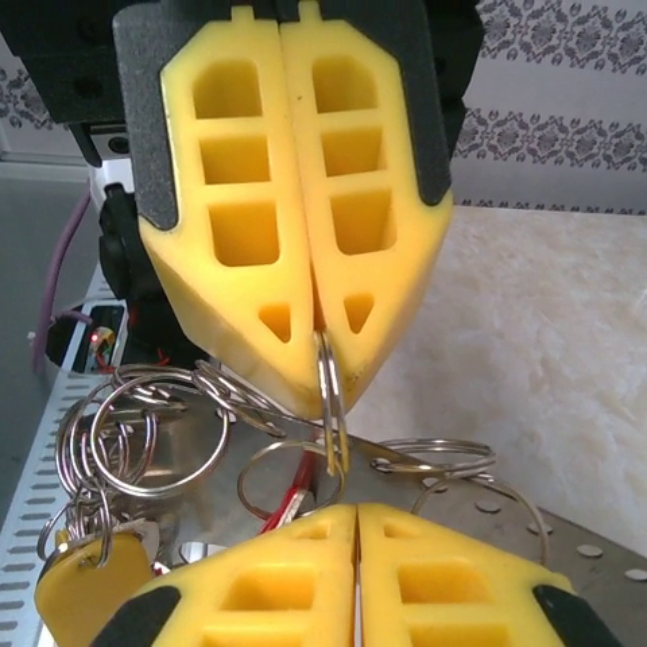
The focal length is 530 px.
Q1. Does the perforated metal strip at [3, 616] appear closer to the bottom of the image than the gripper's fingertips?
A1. Yes.

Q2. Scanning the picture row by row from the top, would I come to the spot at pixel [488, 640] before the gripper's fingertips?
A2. No.

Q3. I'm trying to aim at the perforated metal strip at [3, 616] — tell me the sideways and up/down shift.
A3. Left: 20.3 cm / down: 20.8 cm.

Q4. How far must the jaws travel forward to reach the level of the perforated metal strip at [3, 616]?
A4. 13.3 cm.

